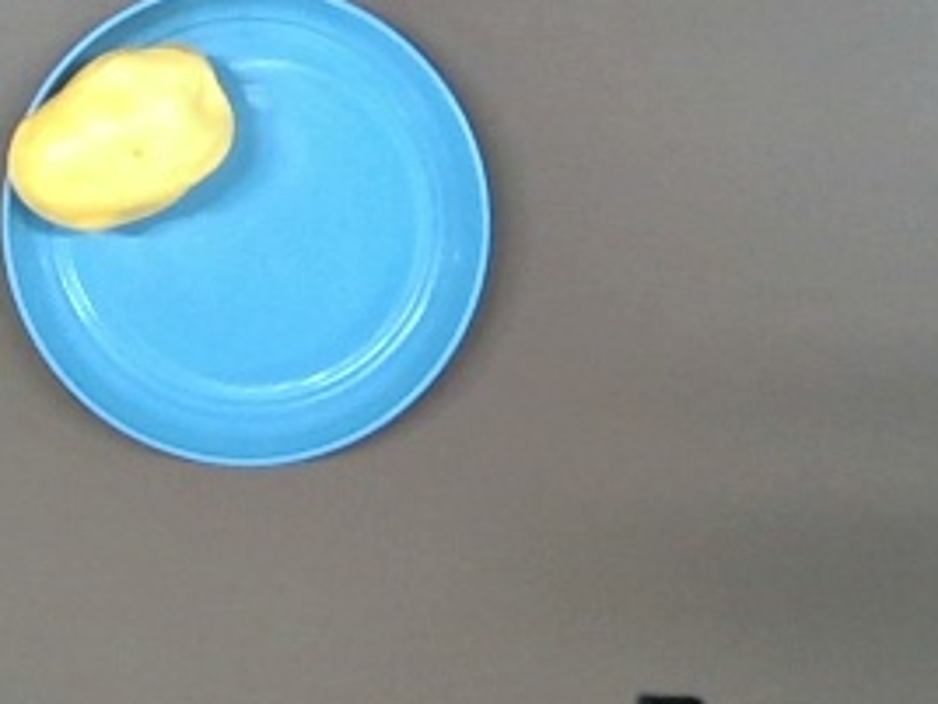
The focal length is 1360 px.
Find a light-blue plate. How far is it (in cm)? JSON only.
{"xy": [253, 327], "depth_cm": 57.7}
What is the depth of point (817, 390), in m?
0.58
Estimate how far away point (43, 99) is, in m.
0.56
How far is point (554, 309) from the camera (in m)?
0.58
